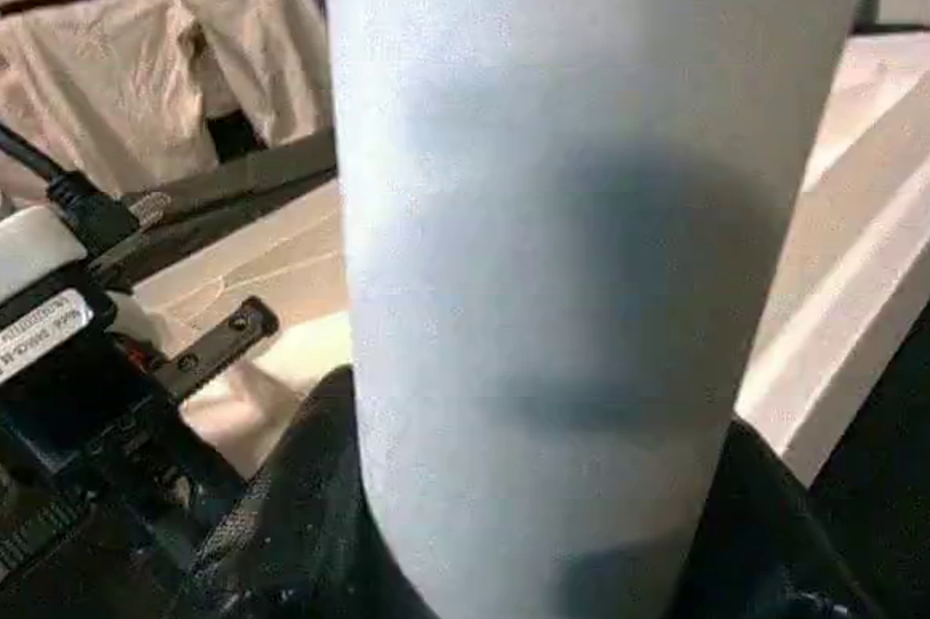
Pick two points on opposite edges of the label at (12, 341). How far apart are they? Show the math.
True size ≈ 1.3 cm
Opposite edges: (4, 328), (29, 365)
Apparent size = √((29 - 4)² + (365 - 328)²) = 45 px
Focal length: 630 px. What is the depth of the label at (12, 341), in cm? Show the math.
Distance = focal length × true size / apparent size = 630 × 1.3 / 45 = 18.2 cm
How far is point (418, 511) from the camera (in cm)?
6.3
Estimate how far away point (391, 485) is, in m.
0.064
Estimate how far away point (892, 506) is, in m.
0.201
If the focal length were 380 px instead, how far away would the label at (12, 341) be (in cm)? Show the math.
Distance = focal length × true size / apparent size = 380 × 1.3 / 45 = 11.0 cm
